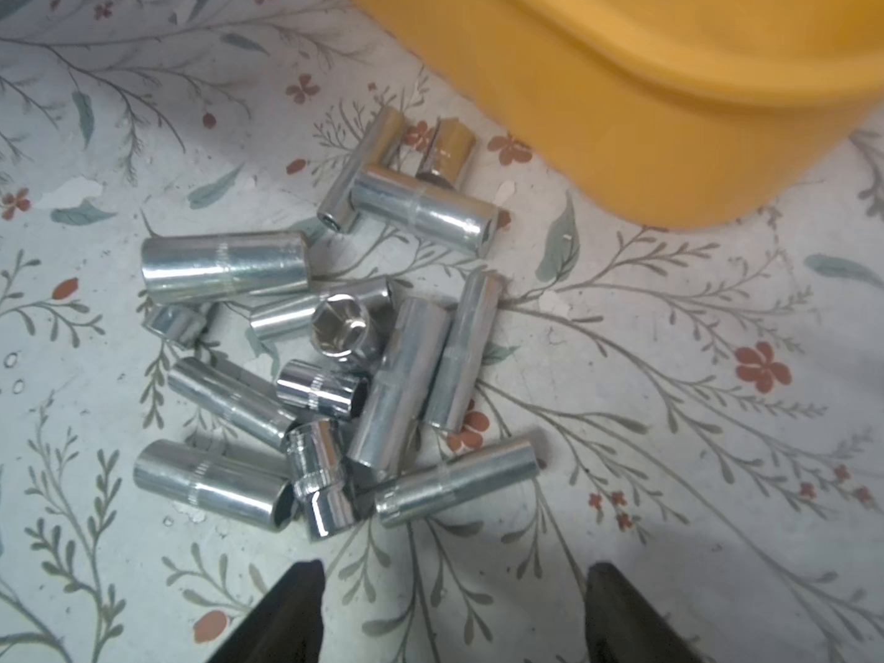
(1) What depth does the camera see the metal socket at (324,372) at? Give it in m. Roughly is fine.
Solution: approx. 0.13 m
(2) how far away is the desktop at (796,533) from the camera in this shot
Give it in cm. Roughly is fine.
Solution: approx. 11 cm
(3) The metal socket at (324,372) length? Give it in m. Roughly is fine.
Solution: approx. 0.03 m
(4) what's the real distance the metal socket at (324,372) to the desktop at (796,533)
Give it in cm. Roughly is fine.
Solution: approx. 14 cm
